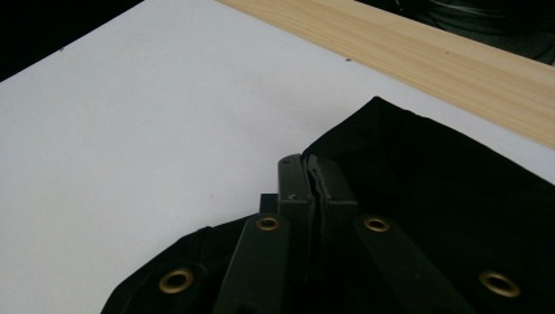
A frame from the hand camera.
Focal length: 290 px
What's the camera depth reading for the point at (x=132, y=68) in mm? approx. 215 mm
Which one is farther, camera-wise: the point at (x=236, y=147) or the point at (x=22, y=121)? the point at (x=22, y=121)
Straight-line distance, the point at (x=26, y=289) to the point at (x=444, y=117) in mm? approx. 229 mm
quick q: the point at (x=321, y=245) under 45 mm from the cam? no
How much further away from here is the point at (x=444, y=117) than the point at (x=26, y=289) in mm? approx. 29 mm
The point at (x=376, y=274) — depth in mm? approx. 56 mm
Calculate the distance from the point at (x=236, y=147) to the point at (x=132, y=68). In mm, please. approx. 118 mm
